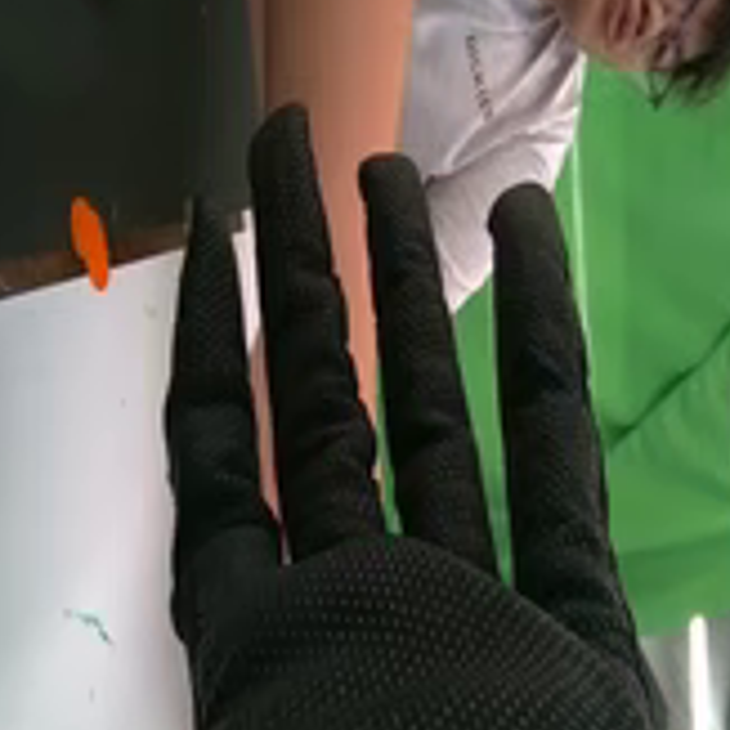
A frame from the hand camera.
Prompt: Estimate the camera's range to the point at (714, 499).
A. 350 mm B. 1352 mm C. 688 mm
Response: B

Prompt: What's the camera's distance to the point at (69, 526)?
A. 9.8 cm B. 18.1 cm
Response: B

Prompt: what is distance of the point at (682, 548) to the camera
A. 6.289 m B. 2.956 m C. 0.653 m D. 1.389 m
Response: D

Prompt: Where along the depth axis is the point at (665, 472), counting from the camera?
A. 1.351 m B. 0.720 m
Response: A

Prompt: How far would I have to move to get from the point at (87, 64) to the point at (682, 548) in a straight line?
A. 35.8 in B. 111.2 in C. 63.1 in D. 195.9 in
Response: C

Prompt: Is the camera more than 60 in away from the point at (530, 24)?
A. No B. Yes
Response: A

